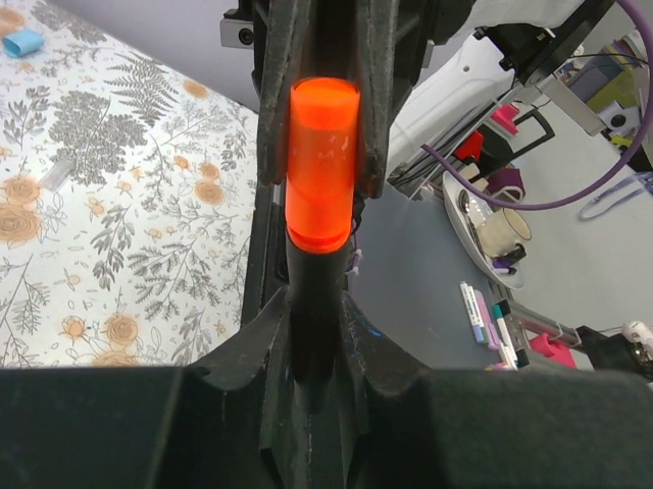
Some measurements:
> Do you know how wide the short black marker is?
approx. 1.6 centimeters
> From this vantage point, how far off is the bright orange cap?
approx. 8.2 centimeters
> How far back from the lens is the short black marker?
approx. 11.6 centimeters
> What distance is there between the short black marker at x=311, y=325 and the bright orange cap at x=322, y=163?
approx. 5.2 centimeters
